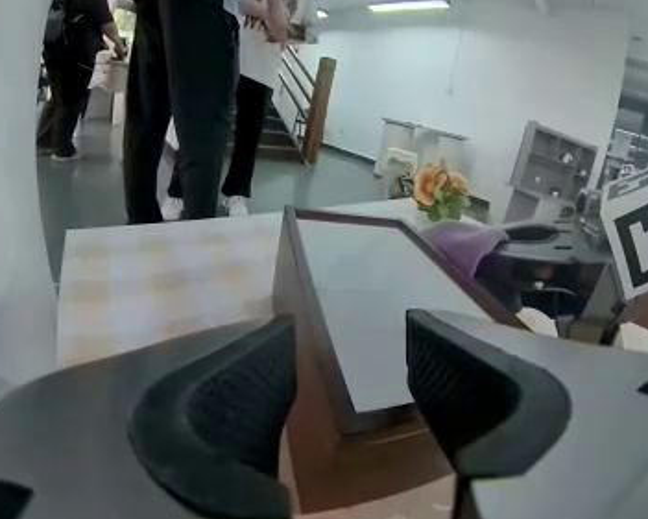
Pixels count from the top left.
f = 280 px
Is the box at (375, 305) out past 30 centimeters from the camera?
no
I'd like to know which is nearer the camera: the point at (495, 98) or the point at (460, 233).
The point at (460, 233), by the look of it.
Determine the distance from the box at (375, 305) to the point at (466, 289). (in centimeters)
roughly 7.7 centimeters
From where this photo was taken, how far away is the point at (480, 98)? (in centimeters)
253.4 centimeters.
